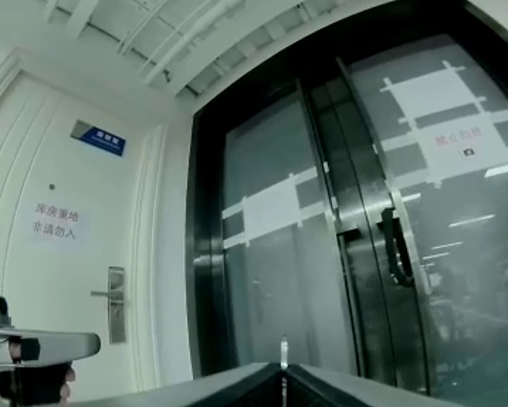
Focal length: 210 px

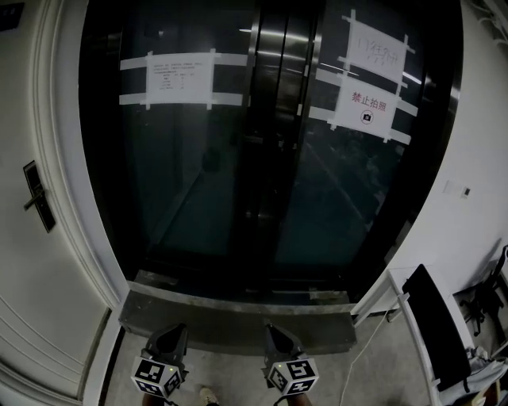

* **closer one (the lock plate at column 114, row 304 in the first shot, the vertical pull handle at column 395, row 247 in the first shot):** the vertical pull handle
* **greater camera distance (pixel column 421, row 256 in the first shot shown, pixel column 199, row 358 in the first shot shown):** pixel column 199, row 358 in the first shot shown
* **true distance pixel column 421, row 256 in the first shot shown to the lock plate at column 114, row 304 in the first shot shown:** 119.9 centimetres
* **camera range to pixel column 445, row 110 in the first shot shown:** 64.5 centimetres
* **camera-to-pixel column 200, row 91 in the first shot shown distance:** 175.0 centimetres
